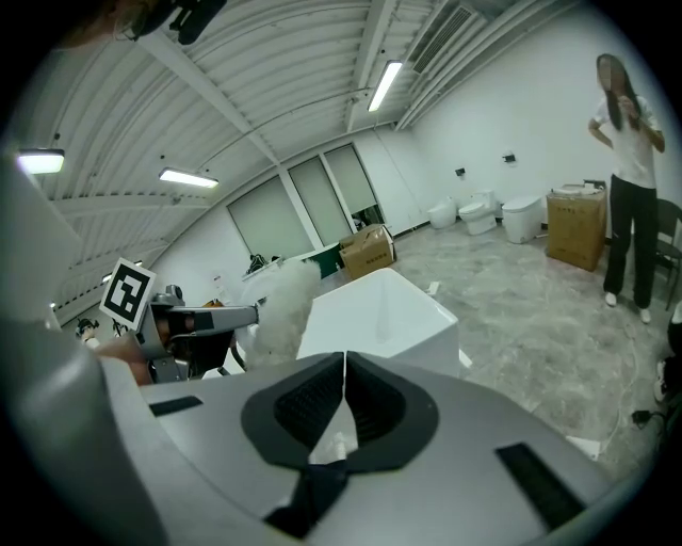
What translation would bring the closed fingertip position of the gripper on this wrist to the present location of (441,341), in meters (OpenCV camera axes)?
(0.362, 0.195, 0.399)

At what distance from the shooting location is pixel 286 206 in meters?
3.459

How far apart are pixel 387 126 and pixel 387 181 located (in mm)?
1419

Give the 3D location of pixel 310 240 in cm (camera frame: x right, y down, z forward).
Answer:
(-77.3, -77.2, 370.0)

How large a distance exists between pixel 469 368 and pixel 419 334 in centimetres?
62.5

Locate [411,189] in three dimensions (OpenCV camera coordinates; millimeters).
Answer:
(1648, -2029, 3465)

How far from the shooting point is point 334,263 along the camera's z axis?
324.1 centimetres

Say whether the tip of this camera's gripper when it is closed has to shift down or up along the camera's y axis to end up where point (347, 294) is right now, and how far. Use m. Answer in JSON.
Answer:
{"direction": "down", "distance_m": 0.105}

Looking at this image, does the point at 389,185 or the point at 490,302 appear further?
the point at 389,185

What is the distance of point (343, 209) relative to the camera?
3599mm

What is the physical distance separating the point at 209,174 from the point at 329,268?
9.713 ft

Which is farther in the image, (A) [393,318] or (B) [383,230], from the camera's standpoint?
(B) [383,230]

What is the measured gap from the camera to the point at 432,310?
1.980 ft

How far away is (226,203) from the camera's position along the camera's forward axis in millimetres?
3227

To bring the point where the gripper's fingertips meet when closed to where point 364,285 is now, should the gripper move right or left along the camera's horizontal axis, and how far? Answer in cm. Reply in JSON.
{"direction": "right", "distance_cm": 16.4}

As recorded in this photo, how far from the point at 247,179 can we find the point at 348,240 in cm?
261.8

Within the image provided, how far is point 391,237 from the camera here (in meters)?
2.419

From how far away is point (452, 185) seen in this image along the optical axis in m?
2.764

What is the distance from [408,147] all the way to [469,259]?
10.475ft

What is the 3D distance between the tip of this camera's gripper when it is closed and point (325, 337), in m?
1.139

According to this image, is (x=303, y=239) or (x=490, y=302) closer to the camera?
(x=490, y=302)

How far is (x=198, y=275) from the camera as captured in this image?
3.627 m

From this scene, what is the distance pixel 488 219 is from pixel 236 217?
17.056 feet

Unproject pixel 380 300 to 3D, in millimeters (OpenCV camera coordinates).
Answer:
(278, 200, 1172)

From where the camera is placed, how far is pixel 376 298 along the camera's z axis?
3.865 feet

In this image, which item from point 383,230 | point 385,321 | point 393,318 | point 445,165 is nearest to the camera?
point 393,318

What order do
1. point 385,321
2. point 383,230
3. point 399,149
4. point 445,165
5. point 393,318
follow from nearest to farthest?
point 393,318
point 385,321
point 383,230
point 445,165
point 399,149
